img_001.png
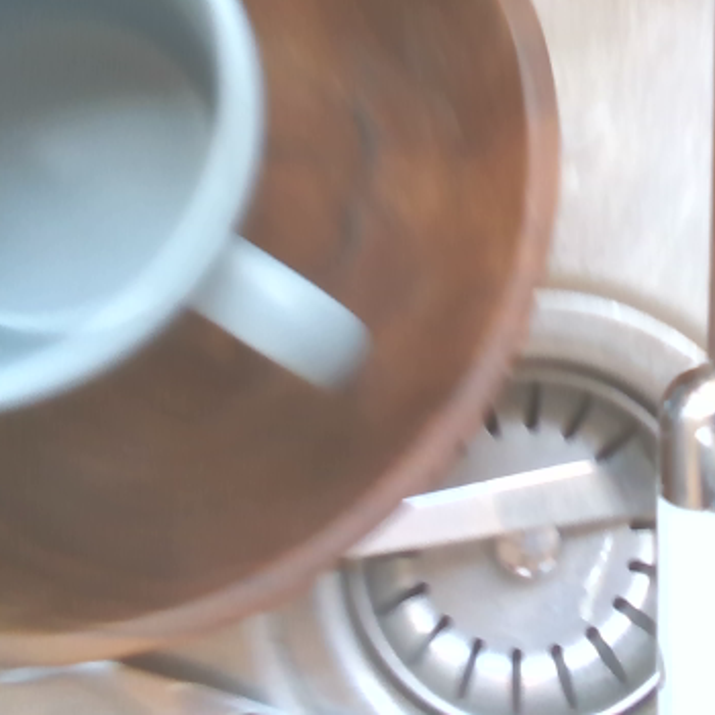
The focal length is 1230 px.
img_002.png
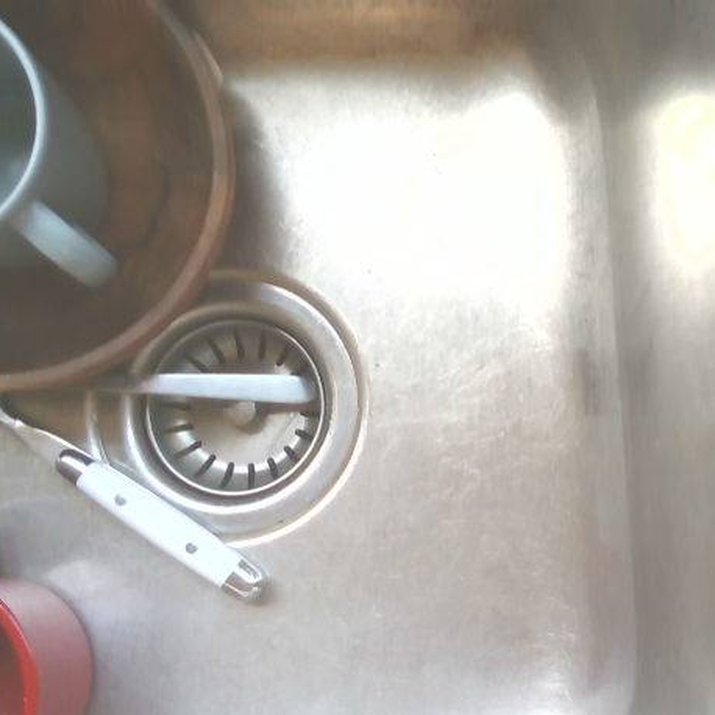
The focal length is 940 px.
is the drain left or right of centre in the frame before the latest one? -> right
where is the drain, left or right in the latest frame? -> left
